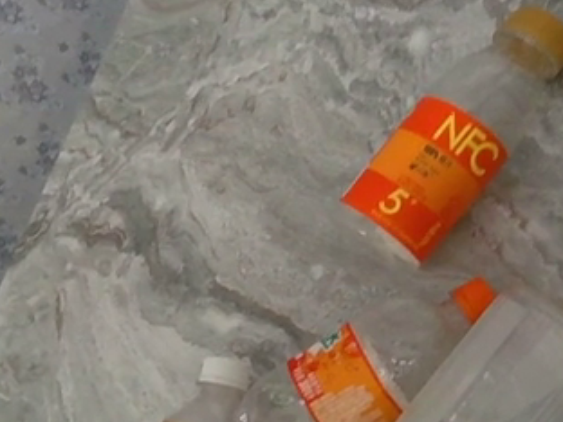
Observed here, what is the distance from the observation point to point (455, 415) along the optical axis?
323mm

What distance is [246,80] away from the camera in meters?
0.584

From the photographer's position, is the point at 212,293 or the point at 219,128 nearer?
the point at 212,293

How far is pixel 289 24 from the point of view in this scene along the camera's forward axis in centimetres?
58.0

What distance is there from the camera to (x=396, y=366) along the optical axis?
14.30 inches

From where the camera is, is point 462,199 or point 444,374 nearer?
point 444,374

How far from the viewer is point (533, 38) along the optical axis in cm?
40.1

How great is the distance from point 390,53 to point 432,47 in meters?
0.030

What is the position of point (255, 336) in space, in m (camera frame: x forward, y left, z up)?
(0.477, 0.018, -0.085)

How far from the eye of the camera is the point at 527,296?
388 mm

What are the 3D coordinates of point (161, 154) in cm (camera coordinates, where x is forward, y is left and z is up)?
(61.2, 10.6, 5.0)

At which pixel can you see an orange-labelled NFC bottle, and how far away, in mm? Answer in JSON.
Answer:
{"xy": [426, 179], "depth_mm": 384}

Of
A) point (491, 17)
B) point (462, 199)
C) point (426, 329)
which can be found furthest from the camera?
point (491, 17)

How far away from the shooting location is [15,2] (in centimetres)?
71.6

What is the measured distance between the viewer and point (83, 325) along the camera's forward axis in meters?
0.583

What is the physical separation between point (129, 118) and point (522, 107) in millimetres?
375

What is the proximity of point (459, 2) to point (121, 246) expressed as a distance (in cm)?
32.1

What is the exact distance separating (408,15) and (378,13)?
0.027 metres
